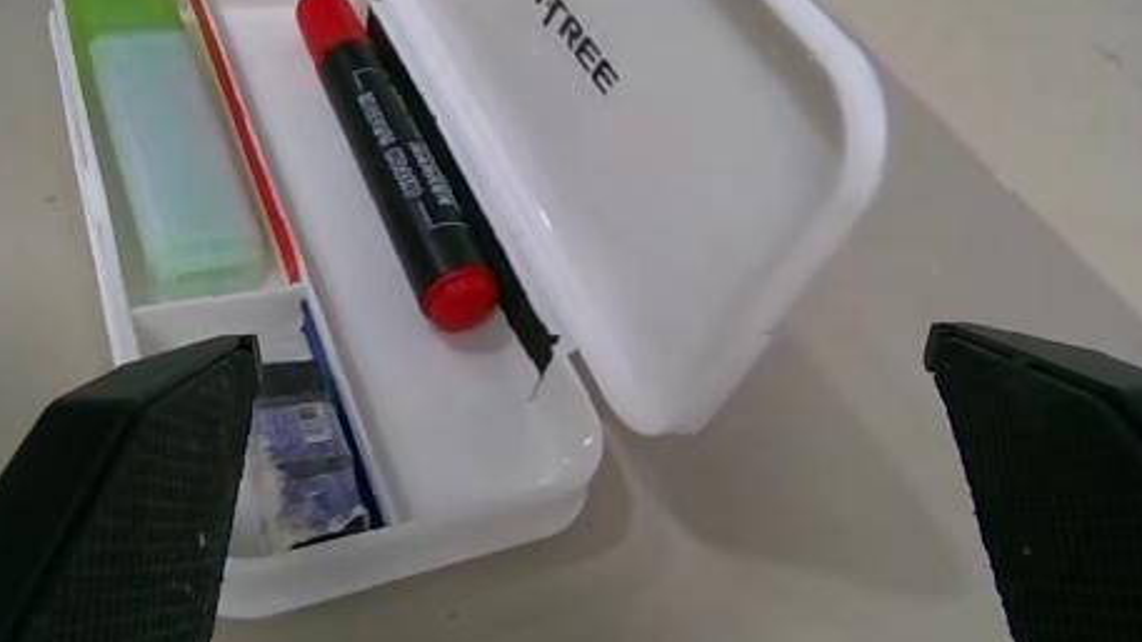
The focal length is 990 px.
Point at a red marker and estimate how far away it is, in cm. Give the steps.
Pixel: (458, 288)
Edge pixels: (364, 172), (424, 142)
Size in the image = √((424 - 364)² + (172 - 142)²) = 67 px
Physical size ≈ 1.6 cm
Distance = focal length · physical size / size in the image = 990 · 1.6 / 67 = 23.6 cm
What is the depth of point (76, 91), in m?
0.231
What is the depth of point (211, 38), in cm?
25.7
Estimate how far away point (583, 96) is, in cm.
19.8
